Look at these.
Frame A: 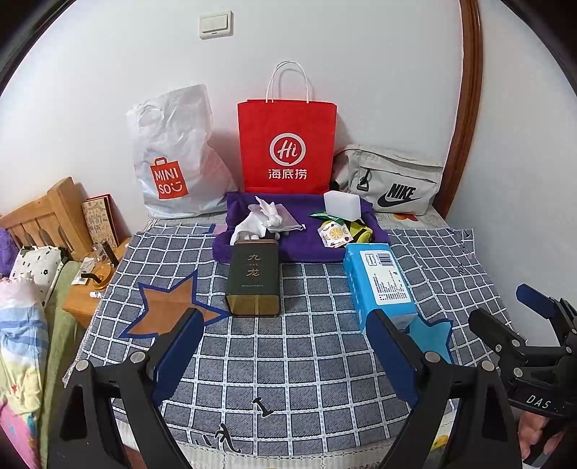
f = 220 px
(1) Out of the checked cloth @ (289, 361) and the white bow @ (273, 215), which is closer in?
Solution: checked cloth
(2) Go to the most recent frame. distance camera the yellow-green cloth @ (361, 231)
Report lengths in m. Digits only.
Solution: 0.463
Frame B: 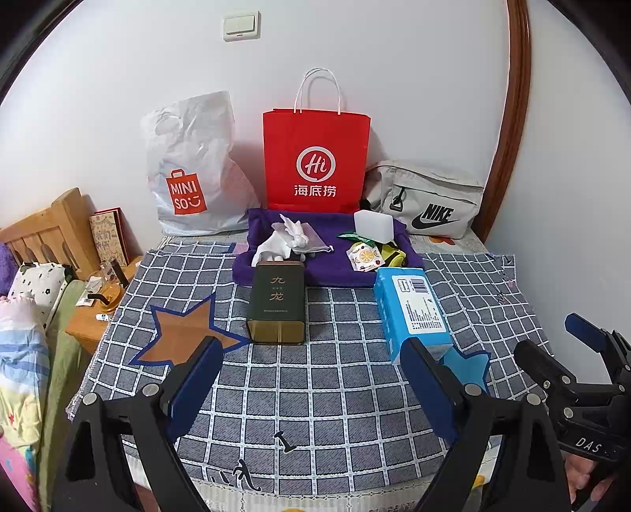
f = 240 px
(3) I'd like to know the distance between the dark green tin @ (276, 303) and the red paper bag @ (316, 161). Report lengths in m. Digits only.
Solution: 0.334
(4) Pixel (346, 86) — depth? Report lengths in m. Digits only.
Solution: 0.466
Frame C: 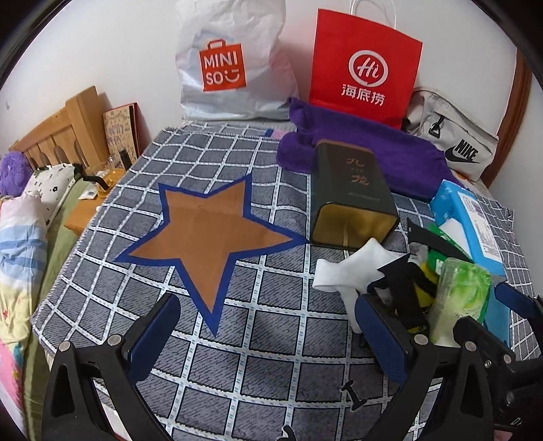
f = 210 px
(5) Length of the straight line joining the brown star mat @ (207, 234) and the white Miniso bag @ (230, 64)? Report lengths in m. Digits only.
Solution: 0.297
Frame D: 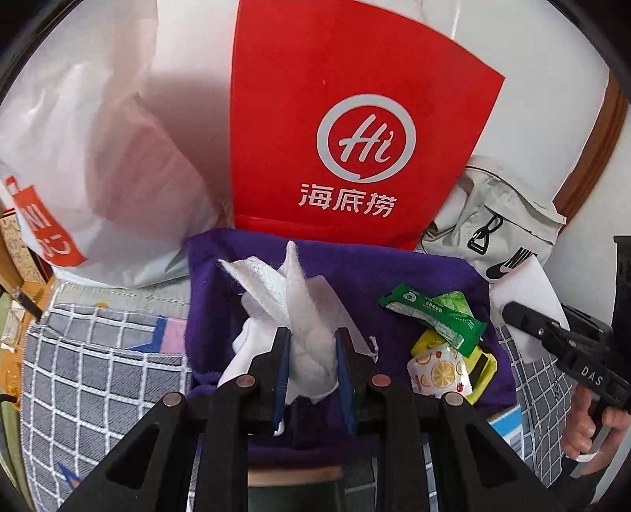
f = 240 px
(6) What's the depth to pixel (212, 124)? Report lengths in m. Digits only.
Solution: 0.239
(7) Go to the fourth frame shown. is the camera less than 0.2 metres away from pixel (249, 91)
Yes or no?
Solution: Yes
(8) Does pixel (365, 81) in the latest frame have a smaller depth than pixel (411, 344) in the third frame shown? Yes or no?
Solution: No
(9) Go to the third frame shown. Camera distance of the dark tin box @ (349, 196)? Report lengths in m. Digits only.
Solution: 0.170
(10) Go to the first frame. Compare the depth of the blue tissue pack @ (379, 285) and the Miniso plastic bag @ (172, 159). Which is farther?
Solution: Miniso plastic bag
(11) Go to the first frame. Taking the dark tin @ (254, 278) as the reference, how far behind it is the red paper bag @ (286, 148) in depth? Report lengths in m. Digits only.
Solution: 0.164
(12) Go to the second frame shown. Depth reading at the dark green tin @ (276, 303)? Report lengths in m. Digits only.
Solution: 0.327
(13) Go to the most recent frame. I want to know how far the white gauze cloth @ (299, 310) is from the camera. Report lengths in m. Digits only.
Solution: 0.120
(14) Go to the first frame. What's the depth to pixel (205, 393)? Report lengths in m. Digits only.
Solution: 0.244
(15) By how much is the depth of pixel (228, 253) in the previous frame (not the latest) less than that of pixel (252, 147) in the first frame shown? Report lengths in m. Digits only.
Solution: 0.286
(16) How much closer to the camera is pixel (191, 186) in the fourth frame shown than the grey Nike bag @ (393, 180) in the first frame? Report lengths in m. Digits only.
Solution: 0.330
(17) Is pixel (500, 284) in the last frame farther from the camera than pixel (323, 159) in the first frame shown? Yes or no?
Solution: No
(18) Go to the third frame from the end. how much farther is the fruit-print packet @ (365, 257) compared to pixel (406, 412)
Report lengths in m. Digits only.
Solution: 0.197
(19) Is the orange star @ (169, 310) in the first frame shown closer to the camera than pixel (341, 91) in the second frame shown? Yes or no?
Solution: Yes
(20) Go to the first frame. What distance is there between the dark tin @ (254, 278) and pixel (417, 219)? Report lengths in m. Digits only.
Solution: 0.533
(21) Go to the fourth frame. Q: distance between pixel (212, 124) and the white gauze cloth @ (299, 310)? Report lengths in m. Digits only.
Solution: 0.262
